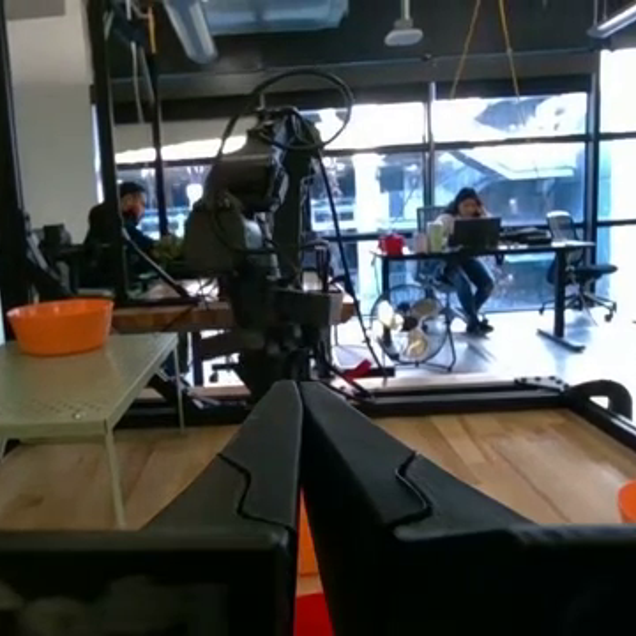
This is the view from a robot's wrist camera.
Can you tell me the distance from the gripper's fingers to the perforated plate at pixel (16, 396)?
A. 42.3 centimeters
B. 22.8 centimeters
A
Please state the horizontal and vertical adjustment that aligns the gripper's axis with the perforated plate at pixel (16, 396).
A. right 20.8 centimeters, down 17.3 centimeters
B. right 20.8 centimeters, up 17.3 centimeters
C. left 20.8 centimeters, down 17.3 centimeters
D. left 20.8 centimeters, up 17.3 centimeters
C
